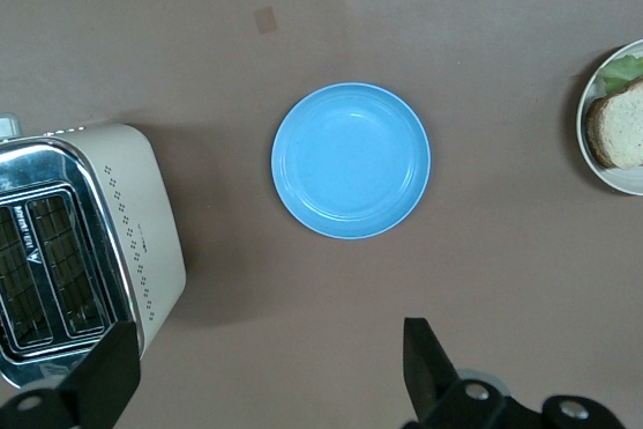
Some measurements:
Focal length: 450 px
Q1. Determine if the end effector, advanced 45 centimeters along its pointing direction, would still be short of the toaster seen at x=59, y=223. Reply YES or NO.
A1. NO.

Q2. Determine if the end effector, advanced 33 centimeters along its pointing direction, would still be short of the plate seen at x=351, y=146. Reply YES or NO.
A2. YES.

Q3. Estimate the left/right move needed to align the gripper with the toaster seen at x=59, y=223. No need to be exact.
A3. Roughly 23 centimeters to the left for the toaster seen at x=59, y=223.

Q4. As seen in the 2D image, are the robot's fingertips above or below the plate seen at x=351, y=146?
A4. The robot's fingertips appear below the plate seen at x=351, y=146 in the 2D image.

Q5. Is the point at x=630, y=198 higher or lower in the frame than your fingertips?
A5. In the frame, the point at x=630, y=198 appears higher than the fingertips.

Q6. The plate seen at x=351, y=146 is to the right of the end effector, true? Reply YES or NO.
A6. YES.

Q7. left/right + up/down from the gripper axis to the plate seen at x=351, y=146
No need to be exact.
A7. To center the plate seen at x=351, y=146 on the tool axis, the gripper moves 7 centimeters to the right and 4 centimeters up.

